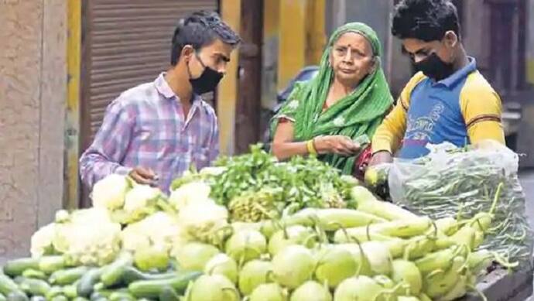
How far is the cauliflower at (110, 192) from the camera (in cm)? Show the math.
Edges: (92, 187), (130, 187)
Actual size ≈ 11.3 cm
Apparent size = 130 - 92 = 38 px
Focal length ≈ 2150 px
Depth = focal length · actual size / apparent size = 2150 · 11.3 / 38 = 639.3 cm
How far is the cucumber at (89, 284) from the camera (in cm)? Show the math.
Edges: (95, 268), (80, 296)
Actual size ≈ 8.4 cm
Apparent size = √((95 - 80)² + (296 - 268)²) = 32 px
Depth = focal length · actual size / apparent size = 2150 · 8.4 / 32 = 564.4 cm
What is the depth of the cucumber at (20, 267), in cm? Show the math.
Edges: (3, 270), (38, 261)
Actual size ≈ 10.1 cm
Apparent size = √((38 - 3)² + (270 - 261)²) = 36 px
Depth = focal length · actual size / apparent size = 2150 · 10.1 / 36 = 603.2 cm
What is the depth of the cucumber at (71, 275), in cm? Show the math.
Edges: (49, 277), (87, 271)
Actual size ≈ 10.2 cm
Apparent size = √((87 - 49)² + (277 - 271)²) = 38 px
Depth = focal length · actual size / apparent size = 2150 · 10.2 / 38 = 577.1 cm
